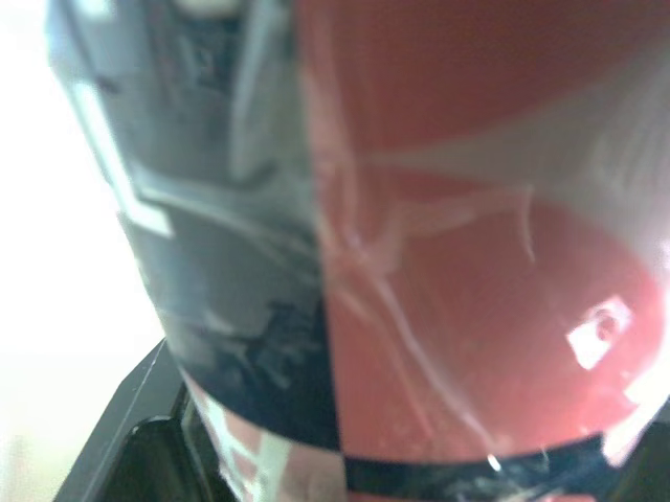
Measured from the camera, the tube at (x=440, y=242) is 49 mm away.
The range from the camera to the spot at pixel (x=186, y=401) is 65 mm.
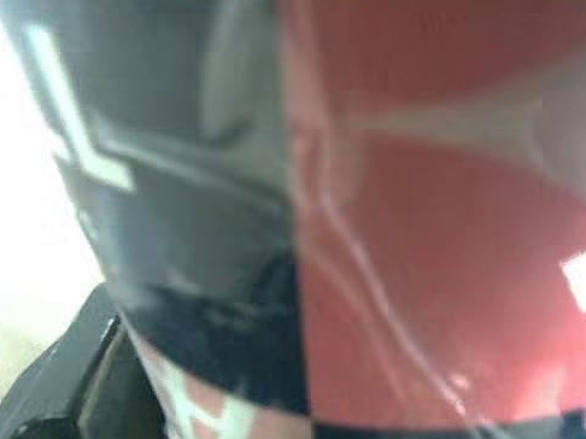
Measured from the camera, the spot at pixel (x=551, y=118) is 53 mm away.
The range from the camera to the spot at pixel (x=46, y=47) is 55 mm.
